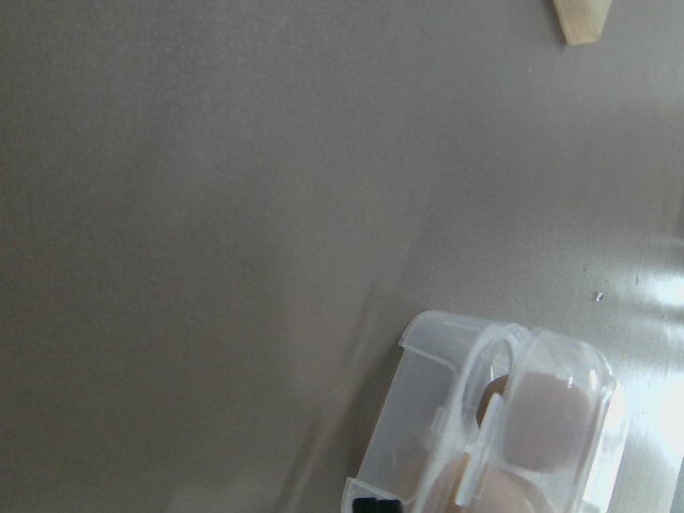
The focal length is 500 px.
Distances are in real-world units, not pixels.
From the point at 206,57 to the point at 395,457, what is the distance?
144 millimetres

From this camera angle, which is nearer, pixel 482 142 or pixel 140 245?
pixel 140 245

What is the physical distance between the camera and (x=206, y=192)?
12.7cm

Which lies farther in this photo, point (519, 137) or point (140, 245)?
point (519, 137)

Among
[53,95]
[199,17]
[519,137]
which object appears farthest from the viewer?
[519,137]

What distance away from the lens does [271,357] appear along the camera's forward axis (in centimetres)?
15.0

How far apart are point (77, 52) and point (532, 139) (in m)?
0.228

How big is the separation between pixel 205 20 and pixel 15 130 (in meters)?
0.051

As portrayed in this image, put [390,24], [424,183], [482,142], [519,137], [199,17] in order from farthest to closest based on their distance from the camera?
[519,137], [482,142], [424,183], [390,24], [199,17]

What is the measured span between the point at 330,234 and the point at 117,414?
80mm

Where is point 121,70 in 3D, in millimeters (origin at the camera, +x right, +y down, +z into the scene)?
(-48, -41, 107)

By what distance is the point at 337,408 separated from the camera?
17.5cm

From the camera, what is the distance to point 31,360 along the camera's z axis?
10.2 cm

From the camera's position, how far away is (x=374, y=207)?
17.6 cm

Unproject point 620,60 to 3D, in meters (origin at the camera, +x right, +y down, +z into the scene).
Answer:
(0.200, -0.144, 0.357)

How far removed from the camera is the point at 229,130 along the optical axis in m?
0.129

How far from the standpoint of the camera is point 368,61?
0.164m

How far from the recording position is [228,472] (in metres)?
0.143

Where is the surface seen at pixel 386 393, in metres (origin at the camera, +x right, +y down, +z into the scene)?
(0.017, 0.053, 0.195)

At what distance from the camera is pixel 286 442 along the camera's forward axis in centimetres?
15.9

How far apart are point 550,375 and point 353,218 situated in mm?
95

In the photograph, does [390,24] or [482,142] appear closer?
[390,24]

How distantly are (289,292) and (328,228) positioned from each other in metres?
0.025
